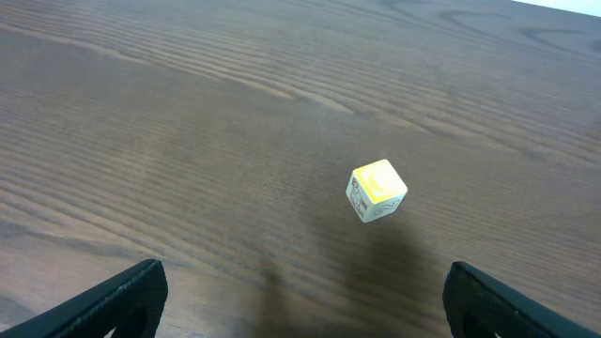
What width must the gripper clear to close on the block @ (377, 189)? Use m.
0.04 m wide.

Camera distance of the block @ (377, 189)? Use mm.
Roughly 208 mm from the viewpoint.

